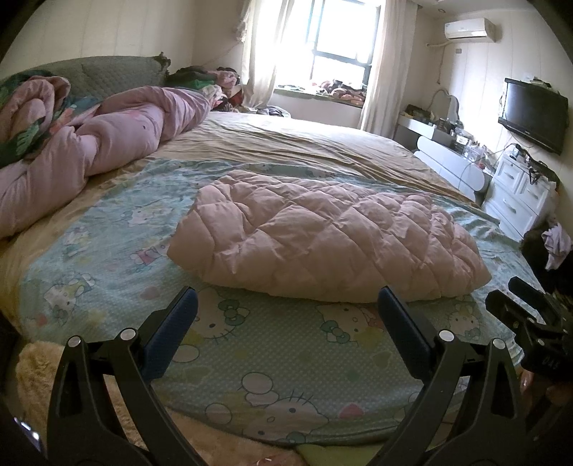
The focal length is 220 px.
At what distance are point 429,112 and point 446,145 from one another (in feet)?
2.70

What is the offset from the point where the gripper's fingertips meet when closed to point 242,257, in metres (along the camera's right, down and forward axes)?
(-0.051, -0.001, 0.125)

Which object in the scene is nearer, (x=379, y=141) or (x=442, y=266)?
(x=442, y=266)

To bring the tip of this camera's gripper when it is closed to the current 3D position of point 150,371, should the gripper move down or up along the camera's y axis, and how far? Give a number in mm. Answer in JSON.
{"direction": "down", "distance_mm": 17}

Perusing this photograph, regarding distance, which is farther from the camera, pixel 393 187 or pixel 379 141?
pixel 379 141

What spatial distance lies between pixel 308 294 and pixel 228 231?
13.0cm

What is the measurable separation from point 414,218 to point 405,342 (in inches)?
13.32

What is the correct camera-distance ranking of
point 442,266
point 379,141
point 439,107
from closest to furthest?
point 442,266
point 379,141
point 439,107

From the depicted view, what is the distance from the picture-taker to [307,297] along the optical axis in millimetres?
281

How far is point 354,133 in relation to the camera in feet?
4.86

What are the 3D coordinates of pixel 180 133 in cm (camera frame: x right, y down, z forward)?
(-56.2, -50.9, 100.5)

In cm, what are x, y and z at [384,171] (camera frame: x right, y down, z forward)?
(40.4, -23.4, 82.5)

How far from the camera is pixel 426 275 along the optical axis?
281 millimetres

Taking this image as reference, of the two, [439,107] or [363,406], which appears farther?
[439,107]

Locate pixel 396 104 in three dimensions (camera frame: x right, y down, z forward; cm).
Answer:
(146.3, -164.5, 233.7)

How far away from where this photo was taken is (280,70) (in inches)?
105.12

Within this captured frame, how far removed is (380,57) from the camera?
1.97m

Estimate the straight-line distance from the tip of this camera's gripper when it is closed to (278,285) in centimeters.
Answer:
13.7

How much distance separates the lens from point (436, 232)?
1.105 ft

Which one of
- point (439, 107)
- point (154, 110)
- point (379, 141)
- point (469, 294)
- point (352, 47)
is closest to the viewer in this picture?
point (469, 294)

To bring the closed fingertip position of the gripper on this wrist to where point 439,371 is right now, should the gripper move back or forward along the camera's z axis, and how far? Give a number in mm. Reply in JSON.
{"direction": "back", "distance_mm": 85}

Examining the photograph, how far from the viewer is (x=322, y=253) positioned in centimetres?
26.9

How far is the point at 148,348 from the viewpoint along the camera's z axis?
60 mm

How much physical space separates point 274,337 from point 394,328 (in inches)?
7.80

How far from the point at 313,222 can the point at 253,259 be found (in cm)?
9.5

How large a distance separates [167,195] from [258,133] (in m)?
0.72

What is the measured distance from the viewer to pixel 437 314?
0.969 ft
